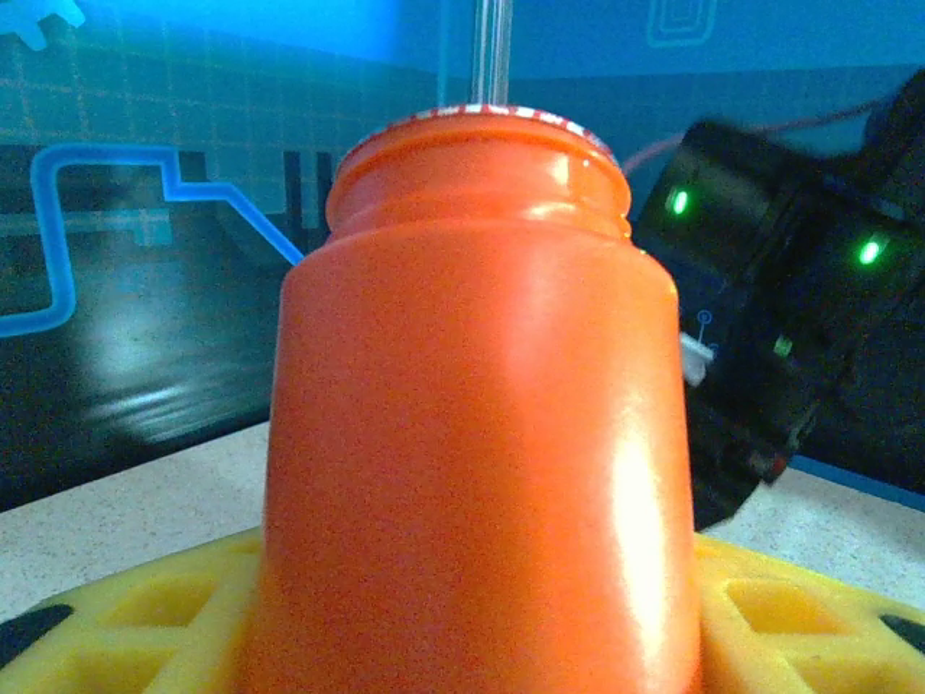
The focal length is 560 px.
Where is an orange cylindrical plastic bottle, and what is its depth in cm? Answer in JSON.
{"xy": [480, 528], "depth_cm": 4.8}
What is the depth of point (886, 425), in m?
0.586
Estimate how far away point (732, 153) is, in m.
0.271
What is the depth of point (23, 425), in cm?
48.2
